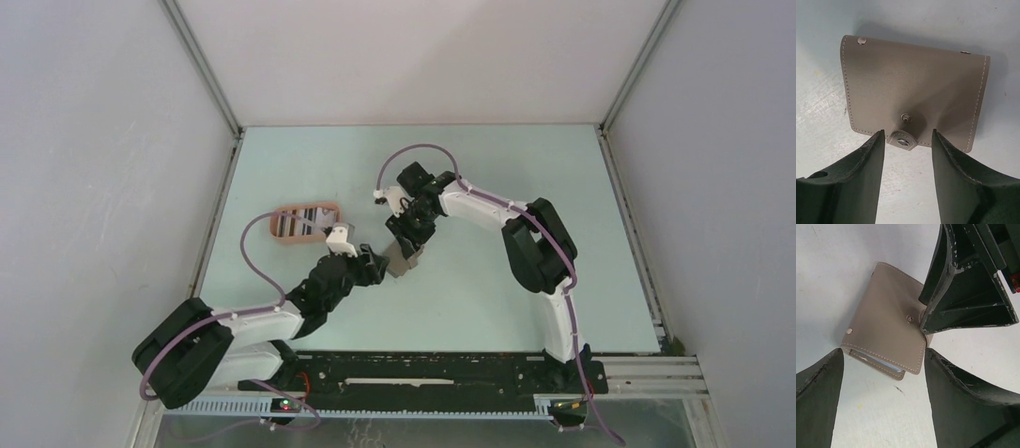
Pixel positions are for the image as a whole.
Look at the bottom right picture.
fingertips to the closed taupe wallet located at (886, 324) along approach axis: 2.2 inches
